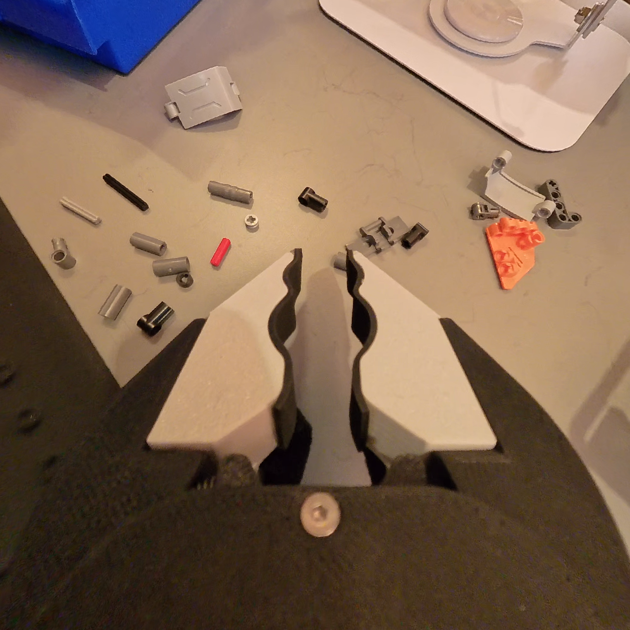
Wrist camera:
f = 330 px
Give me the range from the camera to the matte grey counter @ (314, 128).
Maybe 20.6cm.
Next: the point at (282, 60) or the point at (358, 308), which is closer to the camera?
It's the point at (358, 308).
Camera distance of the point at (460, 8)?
It's about 23.1cm away.
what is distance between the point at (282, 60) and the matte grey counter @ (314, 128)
About 6.5cm.
